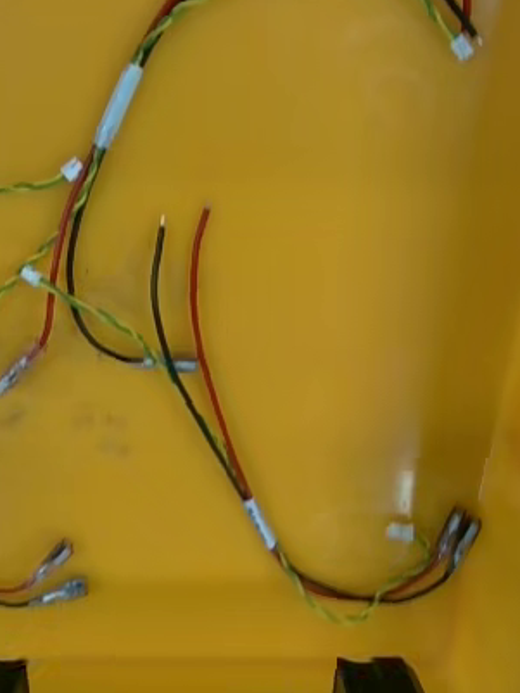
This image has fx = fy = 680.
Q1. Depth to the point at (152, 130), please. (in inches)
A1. Measured from the camera, the point at (152, 130) is 7 inches away.

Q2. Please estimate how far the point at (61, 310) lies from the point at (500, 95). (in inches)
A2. Straight-line distance, the point at (61, 310) to the point at (500, 95): 6 inches.

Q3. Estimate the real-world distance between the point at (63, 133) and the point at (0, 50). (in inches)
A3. The distance separating the point at (63, 133) and the point at (0, 50) is roughly 1 inch.

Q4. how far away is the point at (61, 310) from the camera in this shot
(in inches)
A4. The point at (61, 310) appears at a camera distance of 8 inches.

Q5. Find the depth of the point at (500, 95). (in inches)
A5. The distance between the camera and the point at (500, 95) comes out to 8 inches.

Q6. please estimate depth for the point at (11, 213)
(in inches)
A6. In this image, the depth of the point at (11, 213) is roughly 8 inches.

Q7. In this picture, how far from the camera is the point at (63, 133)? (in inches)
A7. In camera coordinates, the point at (63, 133) has a depth of 7 inches.

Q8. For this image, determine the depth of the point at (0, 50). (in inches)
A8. The distance between the camera and the point at (0, 50) comes out to 7 inches.

